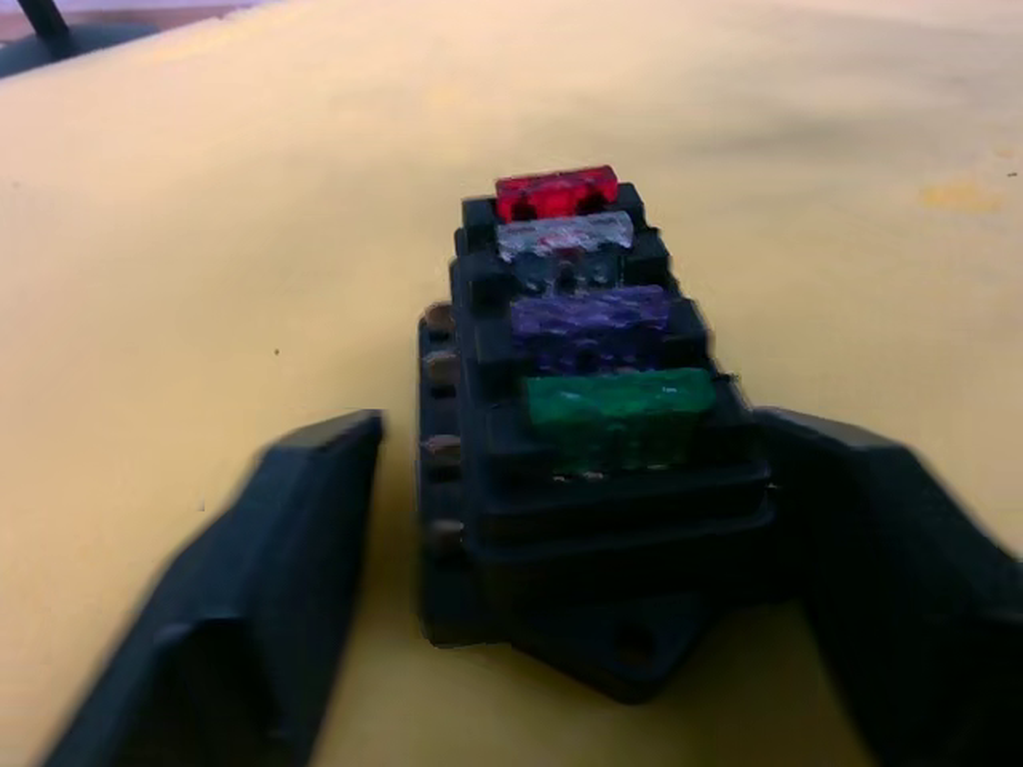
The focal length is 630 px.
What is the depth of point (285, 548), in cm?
6.3
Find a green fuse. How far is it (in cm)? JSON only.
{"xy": [619, 422], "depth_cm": 7.0}
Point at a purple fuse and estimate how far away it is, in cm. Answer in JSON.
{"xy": [613, 328], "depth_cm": 7.9}
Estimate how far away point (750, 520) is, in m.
0.076
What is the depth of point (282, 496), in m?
0.068
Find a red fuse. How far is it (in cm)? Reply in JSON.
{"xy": [569, 192], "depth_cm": 10.8}
